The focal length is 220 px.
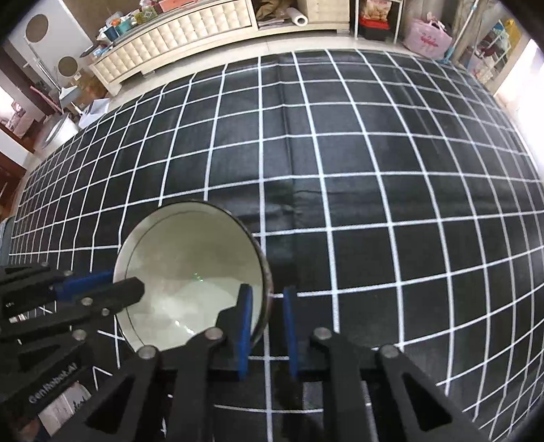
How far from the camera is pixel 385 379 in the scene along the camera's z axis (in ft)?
0.171

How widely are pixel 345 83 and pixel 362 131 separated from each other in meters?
0.085

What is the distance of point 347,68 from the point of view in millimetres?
235

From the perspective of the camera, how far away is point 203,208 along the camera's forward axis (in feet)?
0.425

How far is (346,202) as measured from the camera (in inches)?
6.80

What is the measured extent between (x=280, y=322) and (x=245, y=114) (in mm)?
208

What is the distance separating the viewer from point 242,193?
0.620 feet

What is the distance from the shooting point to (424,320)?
0.130 meters

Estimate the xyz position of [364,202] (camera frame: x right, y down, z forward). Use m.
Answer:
(0.076, -0.016, 0.170)

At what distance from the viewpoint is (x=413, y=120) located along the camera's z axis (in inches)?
7.59

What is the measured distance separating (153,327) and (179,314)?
0.99 inches

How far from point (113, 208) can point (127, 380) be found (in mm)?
228

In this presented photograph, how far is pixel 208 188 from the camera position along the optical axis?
0.196 m

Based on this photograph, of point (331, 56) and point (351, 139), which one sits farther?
point (331, 56)

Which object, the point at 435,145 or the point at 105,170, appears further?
the point at 105,170

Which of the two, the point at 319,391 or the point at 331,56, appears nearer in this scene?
the point at 319,391

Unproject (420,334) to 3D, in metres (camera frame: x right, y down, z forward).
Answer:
(0.117, 0.086, 0.127)

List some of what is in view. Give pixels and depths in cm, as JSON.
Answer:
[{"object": "gridded cloth", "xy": [375, 169], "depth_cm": 17.9}, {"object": "bowl", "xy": [191, 263], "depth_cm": 15.4}]
